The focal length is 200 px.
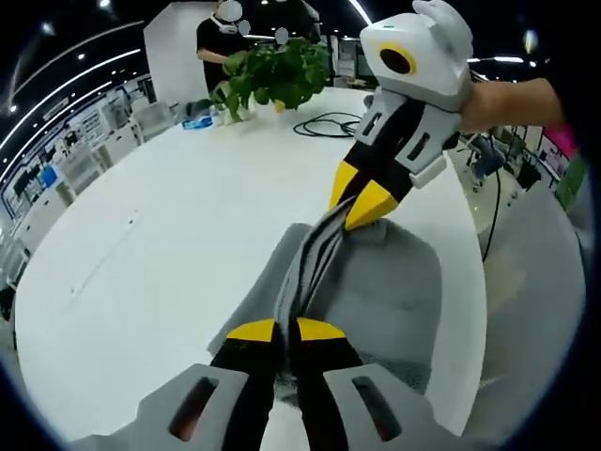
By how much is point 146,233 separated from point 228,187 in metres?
0.169

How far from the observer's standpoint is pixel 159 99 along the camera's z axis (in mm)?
2292

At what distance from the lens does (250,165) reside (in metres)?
0.388

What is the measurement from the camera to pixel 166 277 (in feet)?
0.693

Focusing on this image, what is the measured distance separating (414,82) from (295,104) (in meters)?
0.472

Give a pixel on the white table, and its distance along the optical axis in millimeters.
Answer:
(169, 225), 277 millimeters

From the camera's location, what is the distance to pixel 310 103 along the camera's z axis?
806 millimetres

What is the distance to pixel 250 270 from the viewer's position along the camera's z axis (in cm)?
21.9

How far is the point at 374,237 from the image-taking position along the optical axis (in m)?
0.186

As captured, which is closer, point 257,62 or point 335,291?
point 335,291

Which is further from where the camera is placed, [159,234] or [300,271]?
[159,234]

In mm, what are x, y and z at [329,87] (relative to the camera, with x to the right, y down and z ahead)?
(282, -1149, 1313)

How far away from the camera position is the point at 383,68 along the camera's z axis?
10.6cm

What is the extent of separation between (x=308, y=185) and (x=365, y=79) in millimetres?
6864

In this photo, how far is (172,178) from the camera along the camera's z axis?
38.8 cm

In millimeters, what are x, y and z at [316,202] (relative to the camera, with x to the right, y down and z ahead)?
(33, -39, 296)

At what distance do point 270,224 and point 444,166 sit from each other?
0.709ft

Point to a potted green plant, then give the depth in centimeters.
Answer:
(277,75), 43.5 centimeters

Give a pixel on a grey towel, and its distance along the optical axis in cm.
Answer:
[394, 291], 14.4 cm

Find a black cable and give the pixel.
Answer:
(325,121)
